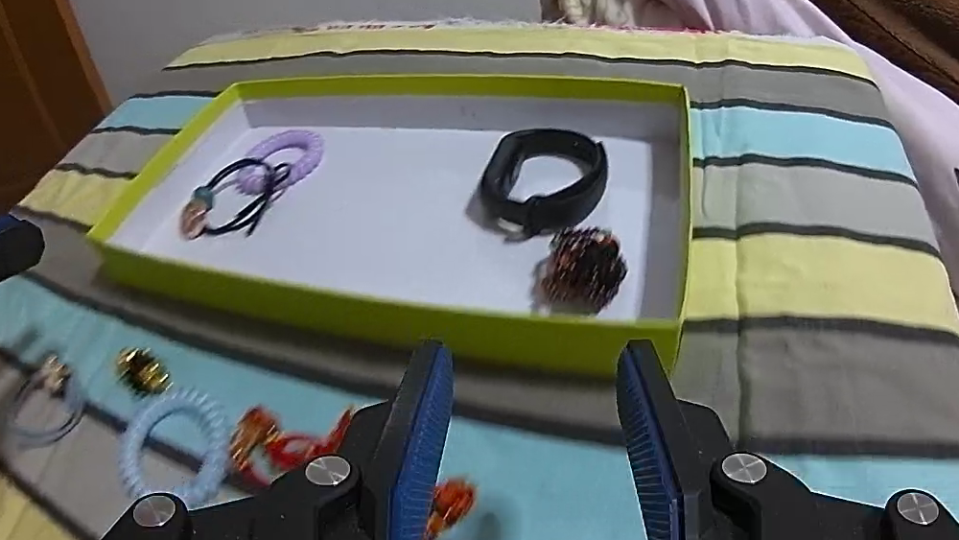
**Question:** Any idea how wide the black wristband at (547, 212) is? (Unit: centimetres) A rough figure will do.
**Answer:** 5 centimetres

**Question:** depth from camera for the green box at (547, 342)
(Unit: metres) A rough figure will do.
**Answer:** 0.19 metres

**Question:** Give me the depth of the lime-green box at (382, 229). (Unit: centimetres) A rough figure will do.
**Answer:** 27 centimetres

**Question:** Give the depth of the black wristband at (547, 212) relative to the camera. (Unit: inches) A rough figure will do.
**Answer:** 10 inches

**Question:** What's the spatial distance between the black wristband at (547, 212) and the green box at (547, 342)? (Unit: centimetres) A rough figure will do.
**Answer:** 7 centimetres

